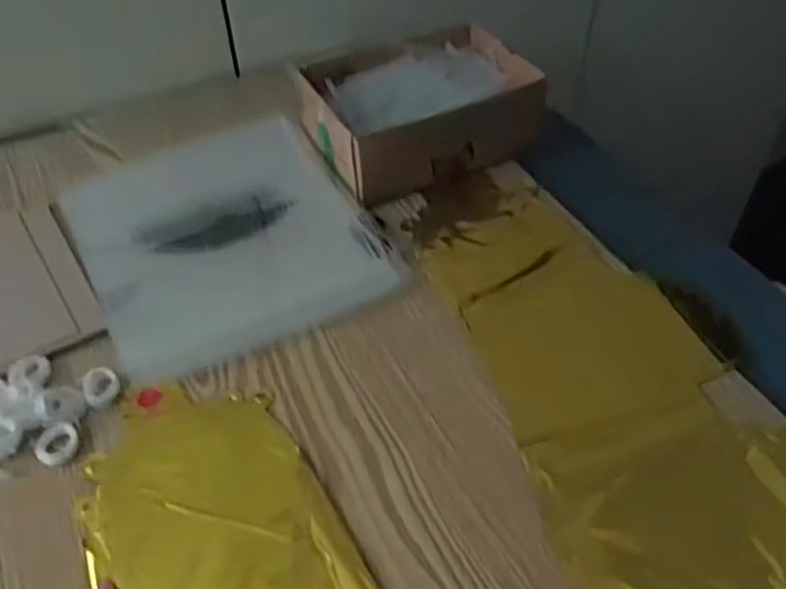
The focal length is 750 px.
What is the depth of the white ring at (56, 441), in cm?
47.0
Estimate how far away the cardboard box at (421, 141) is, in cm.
66.7
